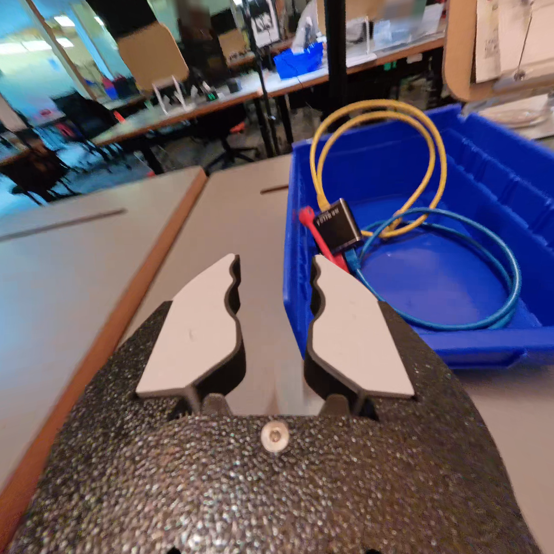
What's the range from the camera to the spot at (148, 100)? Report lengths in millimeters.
3773

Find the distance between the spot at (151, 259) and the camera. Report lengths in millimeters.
386

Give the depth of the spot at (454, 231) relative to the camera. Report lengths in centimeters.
27.5

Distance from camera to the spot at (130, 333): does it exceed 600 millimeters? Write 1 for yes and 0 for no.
0

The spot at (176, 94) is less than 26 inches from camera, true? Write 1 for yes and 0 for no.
0

